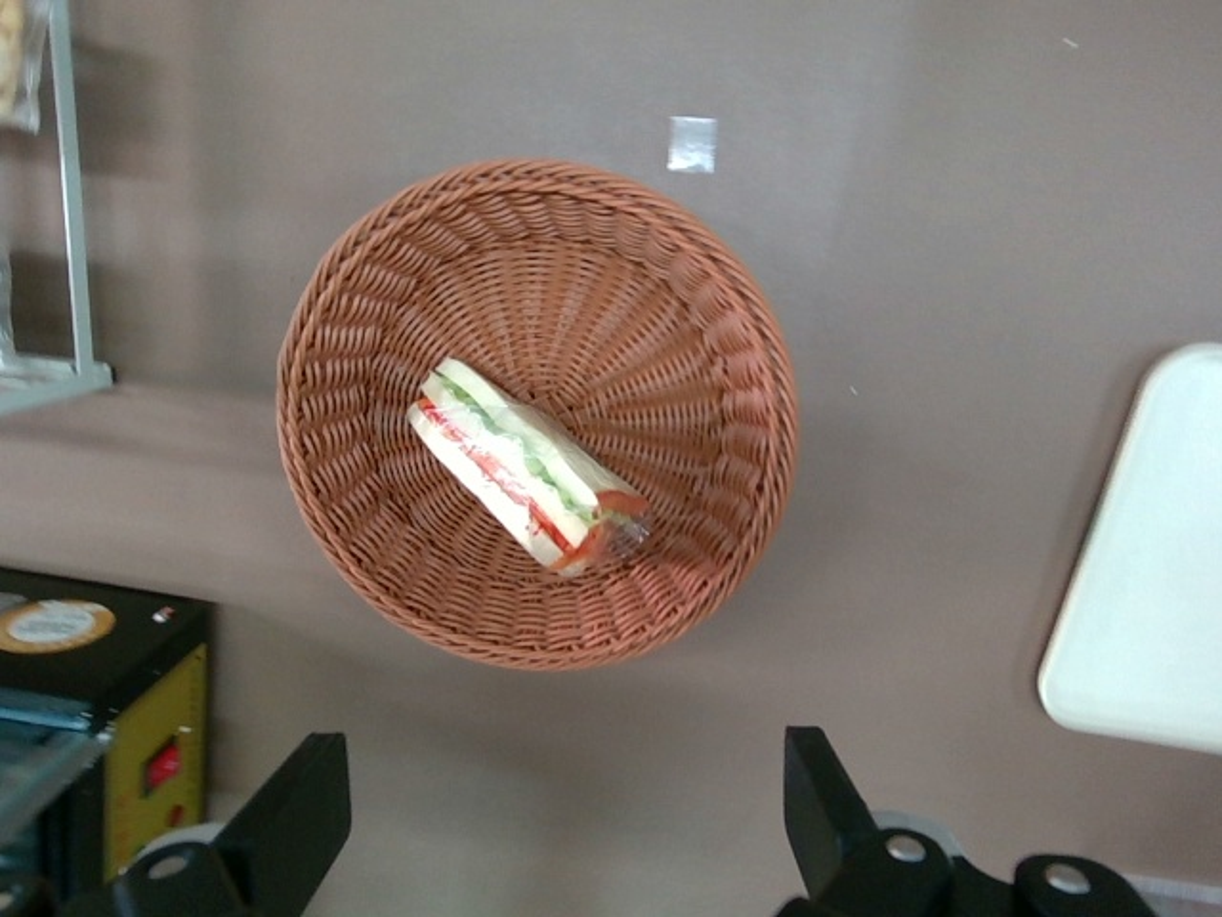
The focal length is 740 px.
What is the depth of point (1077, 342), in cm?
45.2
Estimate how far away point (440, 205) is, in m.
0.38
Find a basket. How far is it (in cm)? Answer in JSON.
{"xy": [554, 276], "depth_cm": 43.4}
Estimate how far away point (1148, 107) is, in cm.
41.8
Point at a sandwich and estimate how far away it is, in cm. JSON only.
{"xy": [569, 511], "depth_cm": 36.0}
